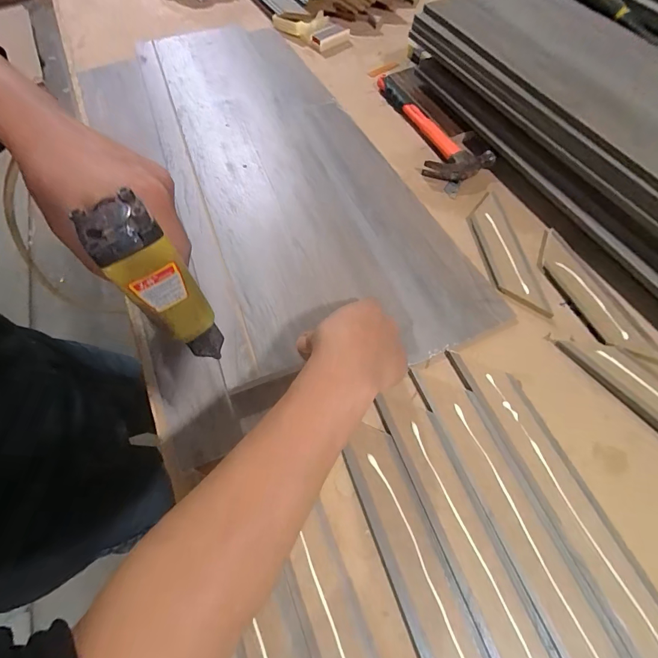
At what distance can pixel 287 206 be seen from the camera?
0.438m

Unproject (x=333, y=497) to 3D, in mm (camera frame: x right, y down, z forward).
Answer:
(4, 144, 294)

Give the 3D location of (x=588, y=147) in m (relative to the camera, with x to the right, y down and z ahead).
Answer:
(0.287, -0.200, 0.378)

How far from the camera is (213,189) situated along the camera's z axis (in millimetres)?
443

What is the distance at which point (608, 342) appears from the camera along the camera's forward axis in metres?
0.353

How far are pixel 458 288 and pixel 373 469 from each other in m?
0.225

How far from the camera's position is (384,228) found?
43.4 cm

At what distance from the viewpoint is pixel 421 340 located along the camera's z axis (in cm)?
35.9

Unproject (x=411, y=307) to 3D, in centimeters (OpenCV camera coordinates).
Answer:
(9.0, -2.3, 37.4)

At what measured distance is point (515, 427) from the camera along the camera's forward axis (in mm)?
316

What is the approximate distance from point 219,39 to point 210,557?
0.808 meters

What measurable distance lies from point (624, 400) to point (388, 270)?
26.5 cm

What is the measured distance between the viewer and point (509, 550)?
0.270m

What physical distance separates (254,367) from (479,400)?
0.218 metres

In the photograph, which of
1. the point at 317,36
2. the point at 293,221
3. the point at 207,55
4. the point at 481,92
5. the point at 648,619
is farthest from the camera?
the point at 317,36

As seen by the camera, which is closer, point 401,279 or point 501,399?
point 501,399

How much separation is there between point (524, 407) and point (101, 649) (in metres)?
0.338

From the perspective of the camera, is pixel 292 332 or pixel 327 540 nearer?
pixel 327 540

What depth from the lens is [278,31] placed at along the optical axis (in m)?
0.650

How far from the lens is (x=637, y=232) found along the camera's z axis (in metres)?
0.374

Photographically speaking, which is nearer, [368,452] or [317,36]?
[368,452]

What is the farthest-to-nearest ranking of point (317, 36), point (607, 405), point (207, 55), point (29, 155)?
point (317, 36)
point (207, 55)
point (607, 405)
point (29, 155)

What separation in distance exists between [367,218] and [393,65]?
1.211 feet
